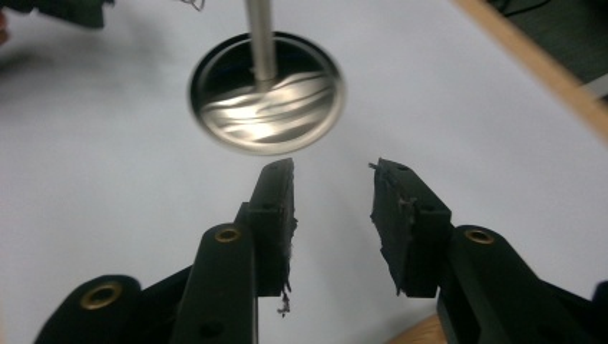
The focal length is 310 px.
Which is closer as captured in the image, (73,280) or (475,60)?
(73,280)

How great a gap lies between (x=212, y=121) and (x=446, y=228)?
24.1cm

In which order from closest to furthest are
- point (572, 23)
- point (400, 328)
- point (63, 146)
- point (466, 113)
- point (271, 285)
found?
1. point (271, 285)
2. point (400, 328)
3. point (63, 146)
4. point (466, 113)
5. point (572, 23)

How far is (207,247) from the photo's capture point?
6.8 centimetres

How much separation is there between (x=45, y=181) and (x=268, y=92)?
199mm

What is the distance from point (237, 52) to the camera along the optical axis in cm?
31.1

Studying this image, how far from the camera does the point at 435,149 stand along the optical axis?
279 mm

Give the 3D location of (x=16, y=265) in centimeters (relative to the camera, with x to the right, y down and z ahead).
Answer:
(-20.6, 6.7, 22.3)

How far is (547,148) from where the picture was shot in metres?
0.284

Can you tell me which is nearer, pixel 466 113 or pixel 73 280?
pixel 73 280

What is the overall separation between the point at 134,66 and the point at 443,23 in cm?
33.3

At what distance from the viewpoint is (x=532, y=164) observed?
0.276 meters

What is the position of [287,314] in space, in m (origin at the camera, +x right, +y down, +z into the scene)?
(-0.011, 0.100, 0.218)

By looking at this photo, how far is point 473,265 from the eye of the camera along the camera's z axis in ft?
0.204

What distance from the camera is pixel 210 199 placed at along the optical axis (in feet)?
0.820

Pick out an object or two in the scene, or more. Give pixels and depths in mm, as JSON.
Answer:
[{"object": "whisk stem", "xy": [258, 36], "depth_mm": 233}, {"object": "cup", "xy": [268, 92], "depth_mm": 289}]

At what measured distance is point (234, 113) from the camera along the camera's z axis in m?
0.280

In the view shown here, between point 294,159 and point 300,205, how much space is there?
0.042m
